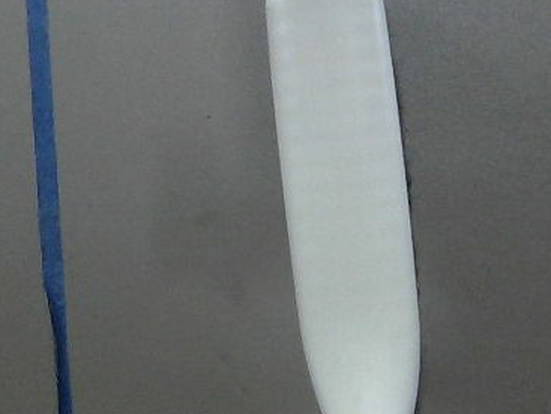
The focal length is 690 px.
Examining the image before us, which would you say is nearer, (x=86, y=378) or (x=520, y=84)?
(x=520, y=84)

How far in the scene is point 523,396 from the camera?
26.3cm

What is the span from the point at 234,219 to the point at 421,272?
78 mm

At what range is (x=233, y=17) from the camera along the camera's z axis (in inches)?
11.21

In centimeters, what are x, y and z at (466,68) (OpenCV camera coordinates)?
(7.4, -5.4, 26.4)

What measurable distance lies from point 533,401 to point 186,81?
18.8 cm

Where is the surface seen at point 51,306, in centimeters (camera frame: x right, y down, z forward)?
(-9.5, 4.2, 30.7)

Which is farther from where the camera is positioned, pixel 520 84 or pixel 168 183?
pixel 168 183

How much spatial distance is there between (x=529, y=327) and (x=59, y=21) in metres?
0.231

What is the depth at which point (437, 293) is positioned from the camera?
269 mm

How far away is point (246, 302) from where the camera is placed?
11.28 inches

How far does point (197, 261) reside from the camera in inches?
11.45

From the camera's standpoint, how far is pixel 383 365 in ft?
0.804

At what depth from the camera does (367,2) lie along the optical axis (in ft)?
0.810

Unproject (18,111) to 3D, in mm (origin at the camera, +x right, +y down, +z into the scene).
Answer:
(-110, -41, 307)

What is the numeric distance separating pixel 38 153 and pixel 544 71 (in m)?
0.212

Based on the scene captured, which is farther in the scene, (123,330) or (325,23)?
(123,330)

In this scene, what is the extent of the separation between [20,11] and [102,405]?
0.566ft

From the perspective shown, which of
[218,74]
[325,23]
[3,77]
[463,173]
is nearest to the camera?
[325,23]

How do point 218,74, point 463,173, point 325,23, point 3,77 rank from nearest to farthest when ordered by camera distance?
point 325,23, point 463,173, point 218,74, point 3,77

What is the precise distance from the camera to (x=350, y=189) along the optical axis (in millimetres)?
243

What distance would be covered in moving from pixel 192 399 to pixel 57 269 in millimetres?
80

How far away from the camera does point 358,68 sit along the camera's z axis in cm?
24.4
